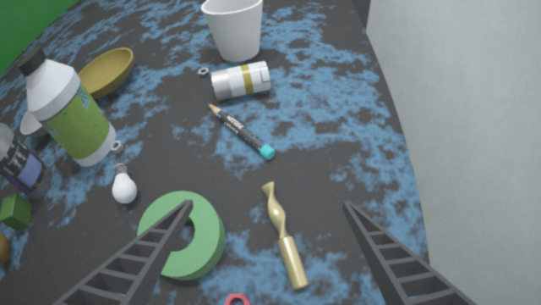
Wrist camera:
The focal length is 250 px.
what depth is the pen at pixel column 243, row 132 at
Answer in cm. 24.0 cm
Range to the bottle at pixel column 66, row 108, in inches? 7.3 in
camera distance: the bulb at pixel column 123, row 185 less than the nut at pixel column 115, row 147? yes
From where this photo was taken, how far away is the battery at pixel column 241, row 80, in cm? 26.1 cm
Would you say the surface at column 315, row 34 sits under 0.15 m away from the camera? no
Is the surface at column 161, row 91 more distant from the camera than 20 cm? yes
